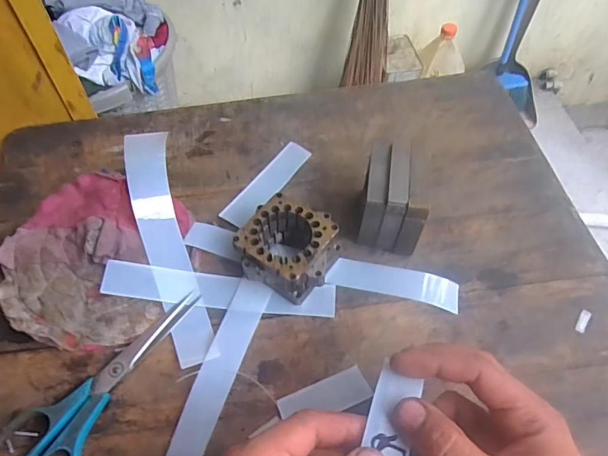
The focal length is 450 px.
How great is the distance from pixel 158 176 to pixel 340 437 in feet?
0.877

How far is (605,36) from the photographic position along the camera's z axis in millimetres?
1559

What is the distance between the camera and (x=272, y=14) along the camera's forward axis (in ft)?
4.343

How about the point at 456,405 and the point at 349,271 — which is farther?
the point at 349,271

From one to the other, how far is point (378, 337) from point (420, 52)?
3.685 feet

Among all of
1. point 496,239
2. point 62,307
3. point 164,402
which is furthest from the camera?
point 496,239

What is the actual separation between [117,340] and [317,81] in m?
1.285

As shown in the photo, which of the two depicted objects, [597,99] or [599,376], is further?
[597,99]

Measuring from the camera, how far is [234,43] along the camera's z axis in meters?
1.372

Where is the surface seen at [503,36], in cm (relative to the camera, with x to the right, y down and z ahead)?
(60.8, -58.6, 143.0)

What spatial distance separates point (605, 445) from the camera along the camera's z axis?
33.0cm

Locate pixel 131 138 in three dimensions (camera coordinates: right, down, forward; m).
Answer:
(-0.144, -0.075, 0.369)

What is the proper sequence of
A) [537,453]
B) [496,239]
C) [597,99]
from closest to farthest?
[537,453], [496,239], [597,99]

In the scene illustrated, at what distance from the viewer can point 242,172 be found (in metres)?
0.468

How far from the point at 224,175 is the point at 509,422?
0.329 metres

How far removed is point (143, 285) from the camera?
380 millimetres

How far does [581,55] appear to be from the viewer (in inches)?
62.85

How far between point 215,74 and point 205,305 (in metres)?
1.210

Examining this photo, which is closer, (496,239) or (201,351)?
(201,351)

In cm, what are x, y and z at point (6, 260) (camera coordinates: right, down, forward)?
(-26.6, 2.9, 39.0)

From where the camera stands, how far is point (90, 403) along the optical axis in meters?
0.327

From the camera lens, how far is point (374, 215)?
377mm

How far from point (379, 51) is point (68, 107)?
908mm
